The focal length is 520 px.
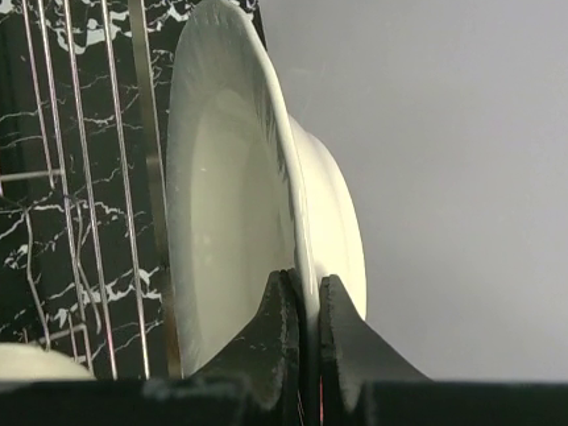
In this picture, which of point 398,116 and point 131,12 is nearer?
point 131,12

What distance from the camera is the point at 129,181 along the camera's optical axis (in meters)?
0.419

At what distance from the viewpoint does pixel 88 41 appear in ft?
1.270

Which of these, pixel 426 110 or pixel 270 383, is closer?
pixel 270 383

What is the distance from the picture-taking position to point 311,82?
1.678ft

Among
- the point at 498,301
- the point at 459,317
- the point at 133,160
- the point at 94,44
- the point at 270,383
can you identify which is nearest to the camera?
the point at 270,383

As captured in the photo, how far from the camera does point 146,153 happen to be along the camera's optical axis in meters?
0.431

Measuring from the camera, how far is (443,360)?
0.524 m

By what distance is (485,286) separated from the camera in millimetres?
463

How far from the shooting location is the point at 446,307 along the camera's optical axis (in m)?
0.500

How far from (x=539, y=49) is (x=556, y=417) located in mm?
401

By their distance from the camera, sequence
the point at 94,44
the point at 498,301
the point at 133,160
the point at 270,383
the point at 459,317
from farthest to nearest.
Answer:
the point at 459,317 > the point at 498,301 > the point at 133,160 > the point at 94,44 > the point at 270,383

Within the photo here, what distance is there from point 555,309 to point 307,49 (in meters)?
0.329

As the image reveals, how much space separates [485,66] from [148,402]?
0.421m

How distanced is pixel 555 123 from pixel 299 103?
0.247 meters

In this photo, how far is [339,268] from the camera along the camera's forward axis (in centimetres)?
14.3

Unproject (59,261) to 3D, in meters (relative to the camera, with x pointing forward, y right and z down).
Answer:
(0.380, -0.161, 0.035)

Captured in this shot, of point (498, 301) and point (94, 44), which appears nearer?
point (94, 44)

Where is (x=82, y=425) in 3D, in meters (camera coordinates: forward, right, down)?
(0.033, -0.013, 0.013)

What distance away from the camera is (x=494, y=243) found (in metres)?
0.443

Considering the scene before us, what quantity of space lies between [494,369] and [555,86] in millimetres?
273

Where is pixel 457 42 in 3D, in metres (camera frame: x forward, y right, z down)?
(0.406, 0.140, -0.137)

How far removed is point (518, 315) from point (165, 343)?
1.034 ft
